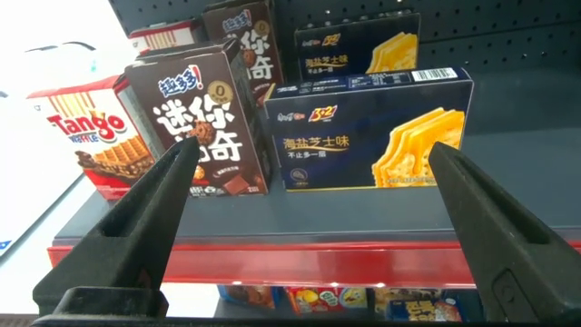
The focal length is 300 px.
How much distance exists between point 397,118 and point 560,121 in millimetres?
220

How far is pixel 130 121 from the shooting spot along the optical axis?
0.264 m

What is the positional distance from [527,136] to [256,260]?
0.302 m

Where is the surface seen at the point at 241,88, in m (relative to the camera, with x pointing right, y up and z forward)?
(-0.041, 0.066, 0.246)

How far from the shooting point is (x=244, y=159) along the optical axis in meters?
0.277

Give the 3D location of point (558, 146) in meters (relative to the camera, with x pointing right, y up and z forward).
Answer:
(0.261, 0.022, 0.291)

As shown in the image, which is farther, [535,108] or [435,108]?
[535,108]

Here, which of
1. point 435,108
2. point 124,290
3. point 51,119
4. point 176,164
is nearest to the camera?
point 124,290

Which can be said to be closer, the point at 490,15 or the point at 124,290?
the point at 124,290

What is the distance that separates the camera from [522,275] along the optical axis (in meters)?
0.075

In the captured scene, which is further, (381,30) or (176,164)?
(381,30)

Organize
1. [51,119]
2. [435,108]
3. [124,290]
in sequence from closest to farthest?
[124,290], [435,108], [51,119]

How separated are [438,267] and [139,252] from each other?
231 millimetres

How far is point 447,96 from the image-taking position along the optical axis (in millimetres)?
222

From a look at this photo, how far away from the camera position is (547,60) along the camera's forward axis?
1.353ft

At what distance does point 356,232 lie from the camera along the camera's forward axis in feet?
0.818

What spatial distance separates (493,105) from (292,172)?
0.269m

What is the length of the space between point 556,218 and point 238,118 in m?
0.263

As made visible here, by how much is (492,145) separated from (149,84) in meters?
0.333

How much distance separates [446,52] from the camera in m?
0.424

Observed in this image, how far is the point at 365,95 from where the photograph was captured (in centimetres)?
23.2

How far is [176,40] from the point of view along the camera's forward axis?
39.9cm

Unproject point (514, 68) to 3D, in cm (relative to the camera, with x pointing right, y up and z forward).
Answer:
(31.9, 14.4, 42.5)
